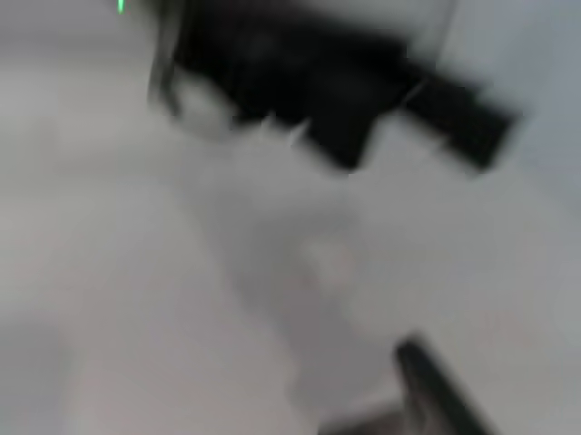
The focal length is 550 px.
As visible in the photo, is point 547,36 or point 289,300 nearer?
point 289,300

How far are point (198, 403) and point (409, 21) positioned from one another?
0.563m

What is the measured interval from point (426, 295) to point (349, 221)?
98 mm

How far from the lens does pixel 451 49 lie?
2.370 ft

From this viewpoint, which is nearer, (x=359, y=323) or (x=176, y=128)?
(x=359, y=323)

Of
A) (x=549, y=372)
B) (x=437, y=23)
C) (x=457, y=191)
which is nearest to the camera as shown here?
(x=549, y=372)

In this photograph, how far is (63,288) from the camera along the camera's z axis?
393 mm

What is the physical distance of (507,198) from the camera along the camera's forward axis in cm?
55.1

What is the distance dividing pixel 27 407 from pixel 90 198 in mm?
194

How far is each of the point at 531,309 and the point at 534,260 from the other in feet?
0.198

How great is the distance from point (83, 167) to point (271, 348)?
10.07 inches

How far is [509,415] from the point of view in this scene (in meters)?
0.365

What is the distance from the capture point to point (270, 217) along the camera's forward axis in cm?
47.7

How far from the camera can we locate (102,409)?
32.9 centimetres

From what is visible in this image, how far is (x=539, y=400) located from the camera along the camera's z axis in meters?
0.376

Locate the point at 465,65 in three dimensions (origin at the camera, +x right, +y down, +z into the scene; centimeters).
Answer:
(21.1, -19.3, 69.5)

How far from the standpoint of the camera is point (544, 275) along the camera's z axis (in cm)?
47.1

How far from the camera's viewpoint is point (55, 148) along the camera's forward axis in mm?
517

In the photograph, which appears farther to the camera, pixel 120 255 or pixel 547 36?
pixel 547 36

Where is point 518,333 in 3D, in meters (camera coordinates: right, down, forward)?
(0.168, 0.086, 0.419)

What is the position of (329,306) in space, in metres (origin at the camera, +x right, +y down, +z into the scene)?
(0.025, 0.066, 0.410)

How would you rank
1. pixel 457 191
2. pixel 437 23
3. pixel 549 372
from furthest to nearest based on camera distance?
pixel 437 23
pixel 457 191
pixel 549 372

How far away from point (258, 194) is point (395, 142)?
0.191 m
